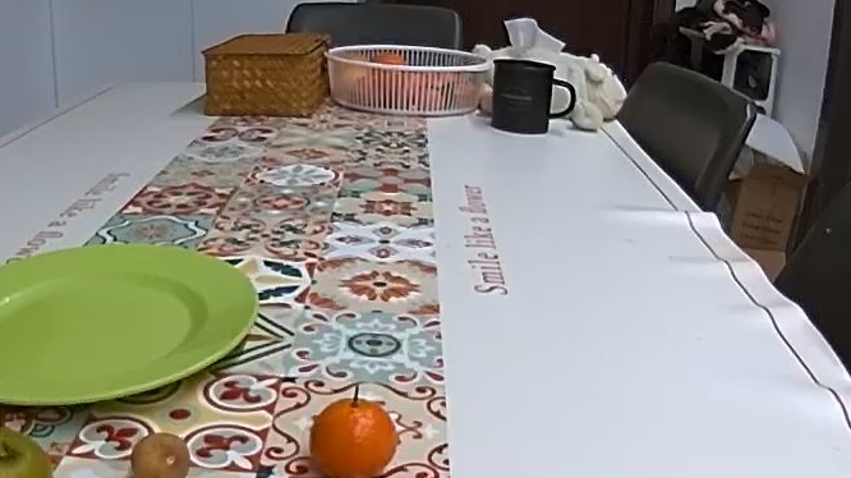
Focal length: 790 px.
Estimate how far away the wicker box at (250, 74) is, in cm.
114.8
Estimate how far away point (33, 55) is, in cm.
198.9
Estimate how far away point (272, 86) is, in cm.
107.6
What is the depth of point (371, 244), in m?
0.644
